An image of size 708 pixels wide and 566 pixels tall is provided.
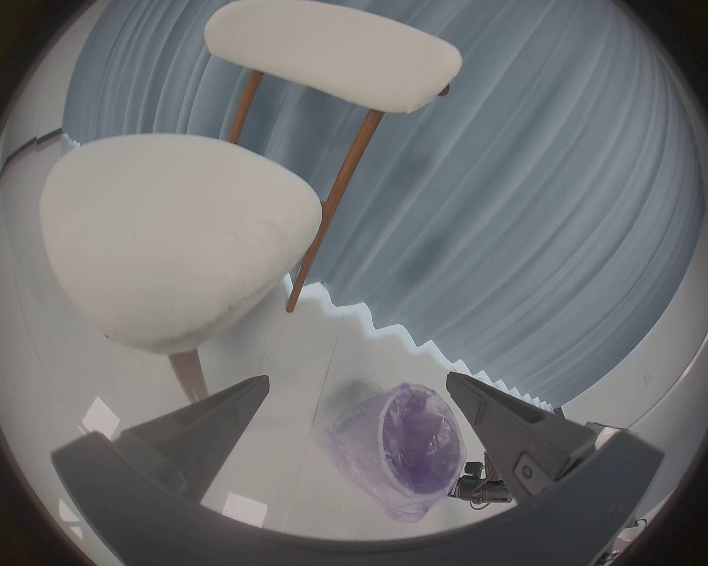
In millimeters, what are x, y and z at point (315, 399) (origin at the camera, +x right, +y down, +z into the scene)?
(-104, 317, 466)

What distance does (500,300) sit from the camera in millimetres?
641

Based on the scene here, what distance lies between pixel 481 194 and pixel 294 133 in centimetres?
53.0

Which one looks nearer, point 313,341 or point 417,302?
point 313,341

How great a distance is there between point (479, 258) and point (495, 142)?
0.373 m

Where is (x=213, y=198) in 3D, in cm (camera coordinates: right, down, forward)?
(-12.6, -7.7, 13.9)

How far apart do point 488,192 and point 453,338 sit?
63.2 cm

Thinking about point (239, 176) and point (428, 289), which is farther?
point (428, 289)

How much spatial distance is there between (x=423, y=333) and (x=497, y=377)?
2.010 feet

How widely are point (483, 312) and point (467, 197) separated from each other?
48.5 cm

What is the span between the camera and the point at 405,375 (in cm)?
69.1

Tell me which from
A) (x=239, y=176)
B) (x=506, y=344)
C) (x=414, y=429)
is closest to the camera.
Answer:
(x=239, y=176)

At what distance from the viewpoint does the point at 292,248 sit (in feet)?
0.554

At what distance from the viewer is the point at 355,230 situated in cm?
60.7

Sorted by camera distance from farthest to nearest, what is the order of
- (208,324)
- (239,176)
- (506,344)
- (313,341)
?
(506,344) > (313,341) > (239,176) > (208,324)

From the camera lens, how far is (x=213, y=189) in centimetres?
14.9

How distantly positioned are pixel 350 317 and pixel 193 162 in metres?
0.684

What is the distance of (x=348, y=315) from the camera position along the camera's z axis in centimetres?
75.9

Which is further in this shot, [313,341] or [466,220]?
[313,341]

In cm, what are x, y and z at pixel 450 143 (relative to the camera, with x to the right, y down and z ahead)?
(23.0, -33.3, 36.0)

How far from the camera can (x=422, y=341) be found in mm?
770

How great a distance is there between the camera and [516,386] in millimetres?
872

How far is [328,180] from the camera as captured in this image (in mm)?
518
